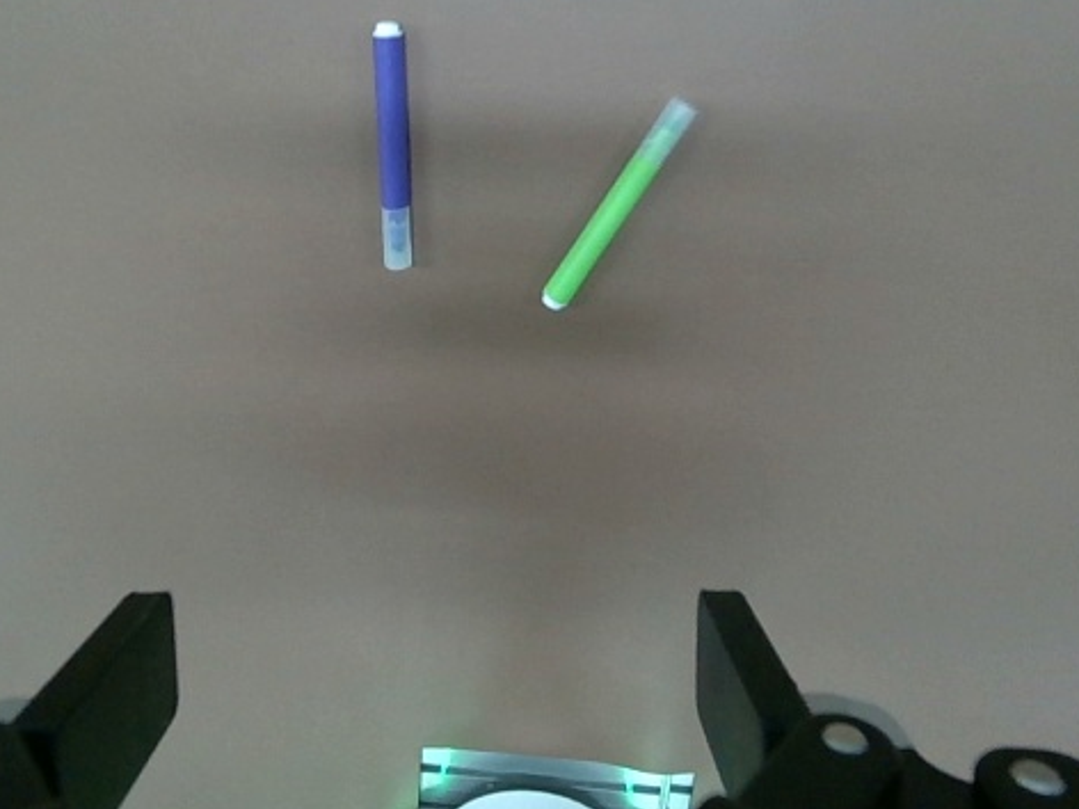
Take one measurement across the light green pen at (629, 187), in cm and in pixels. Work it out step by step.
Physical size ≈ 13.1 cm
Edges: (548, 307), (686, 103)
Size in the image = √((686 − 548)² + (307 − 103)²) = 246 px
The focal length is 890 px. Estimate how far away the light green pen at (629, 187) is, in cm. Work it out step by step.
Distance = focal length × physical size ÷ size in the image = 890 × 13.1 ÷ 246 = 47.4 cm
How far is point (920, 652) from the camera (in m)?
0.56
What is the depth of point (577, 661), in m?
0.59
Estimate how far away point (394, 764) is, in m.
0.64
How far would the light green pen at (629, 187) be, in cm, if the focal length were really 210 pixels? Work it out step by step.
Distance = focal length × physical size ÷ size in the image = 210 × 13.1 ÷ 246 = 11.2 cm
